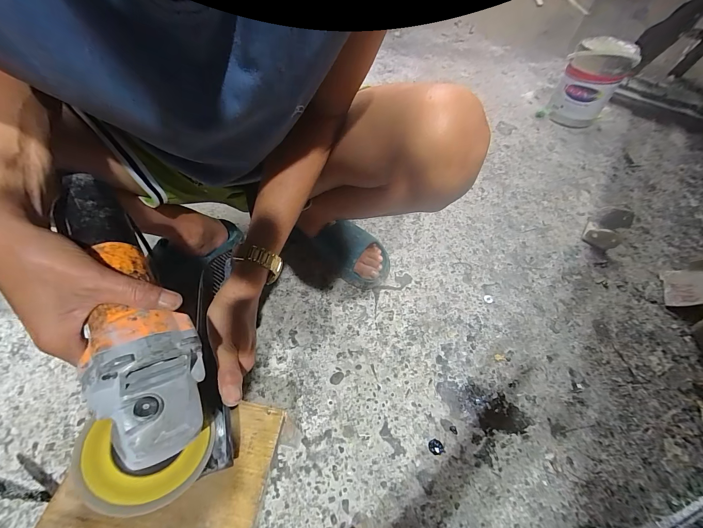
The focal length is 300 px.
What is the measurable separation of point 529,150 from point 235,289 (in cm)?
111.9

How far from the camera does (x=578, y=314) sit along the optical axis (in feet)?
2.094

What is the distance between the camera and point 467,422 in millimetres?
479

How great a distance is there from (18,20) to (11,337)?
596 millimetres

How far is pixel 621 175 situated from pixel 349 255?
3.527ft

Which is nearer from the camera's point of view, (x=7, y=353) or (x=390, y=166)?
(x=390, y=166)

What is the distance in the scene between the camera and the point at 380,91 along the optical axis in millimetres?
327

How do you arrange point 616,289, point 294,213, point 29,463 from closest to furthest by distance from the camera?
point 294,213, point 29,463, point 616,289

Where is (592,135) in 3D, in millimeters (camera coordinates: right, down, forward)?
(929, -495, 1151)

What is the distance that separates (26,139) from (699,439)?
0.942 m

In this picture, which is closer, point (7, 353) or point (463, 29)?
point (7, 353)

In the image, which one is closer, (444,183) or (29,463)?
(444,183)

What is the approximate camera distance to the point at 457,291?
637 mm

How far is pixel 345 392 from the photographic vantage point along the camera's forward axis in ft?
1.643

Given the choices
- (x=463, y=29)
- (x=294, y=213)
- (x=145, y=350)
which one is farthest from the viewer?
(x=463, y=29)

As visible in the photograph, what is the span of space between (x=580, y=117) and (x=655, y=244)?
23.43 inches

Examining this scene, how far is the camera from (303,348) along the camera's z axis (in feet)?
1.779

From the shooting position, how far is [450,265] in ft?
2.219

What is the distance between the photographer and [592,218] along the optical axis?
0.838 metres

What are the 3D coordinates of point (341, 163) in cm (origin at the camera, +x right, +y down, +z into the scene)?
(-1.1, -11.7, 34.9)

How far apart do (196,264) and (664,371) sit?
0.898 metres

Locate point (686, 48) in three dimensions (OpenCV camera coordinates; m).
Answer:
(1.687, -1.084, 1.501)

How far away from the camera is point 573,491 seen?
0.431m
